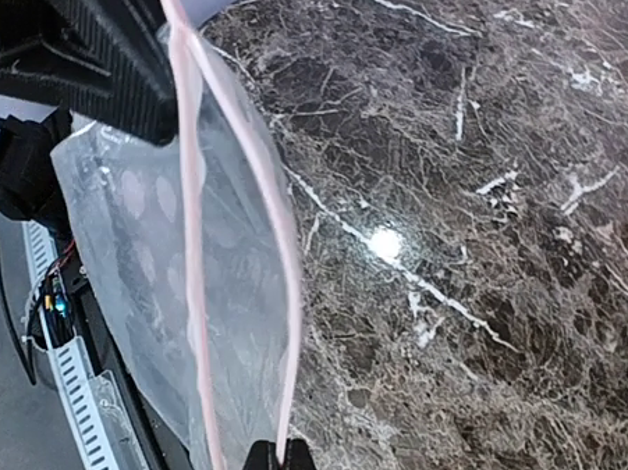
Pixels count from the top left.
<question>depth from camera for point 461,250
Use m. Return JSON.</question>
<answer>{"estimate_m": 0.360}</answer>
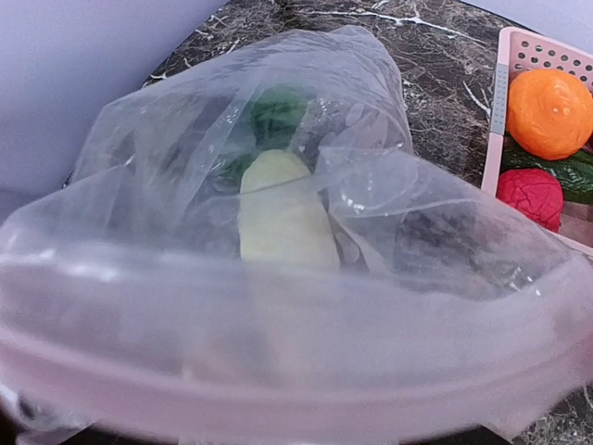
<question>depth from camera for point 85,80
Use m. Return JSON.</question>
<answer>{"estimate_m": 0.417}</answer>
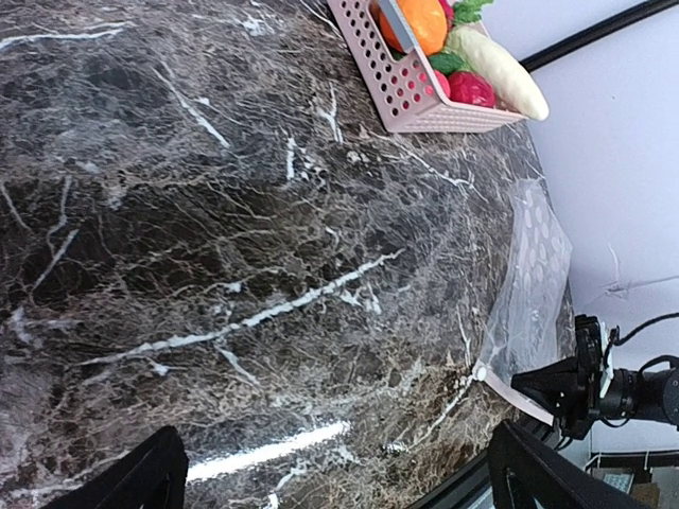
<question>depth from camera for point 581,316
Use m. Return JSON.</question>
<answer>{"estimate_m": 0.295}</answer>
